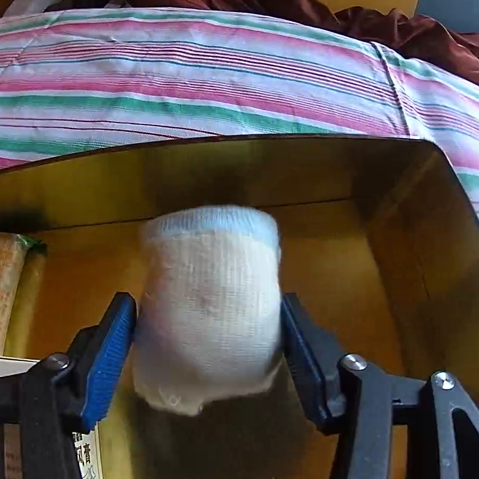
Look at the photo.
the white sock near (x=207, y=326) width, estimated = 0.046 metres
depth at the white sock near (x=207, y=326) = 0.092 metres
